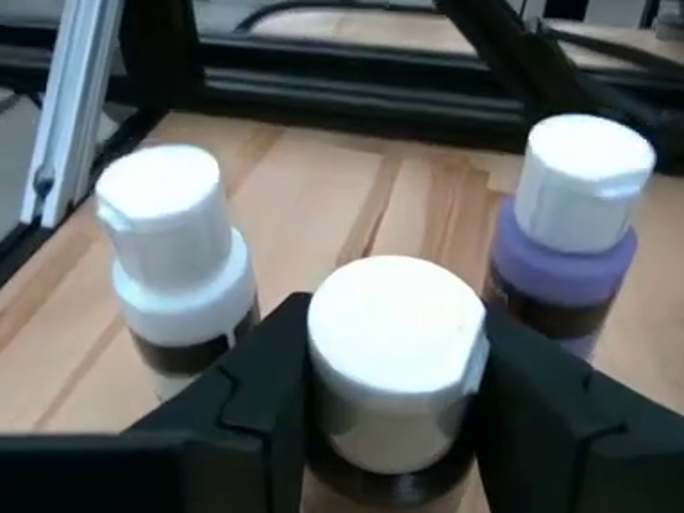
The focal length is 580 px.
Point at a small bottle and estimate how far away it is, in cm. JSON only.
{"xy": [183, 263], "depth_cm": 12.4}
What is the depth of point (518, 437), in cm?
7.5
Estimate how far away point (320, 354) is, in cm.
8.0
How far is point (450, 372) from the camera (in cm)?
7.7
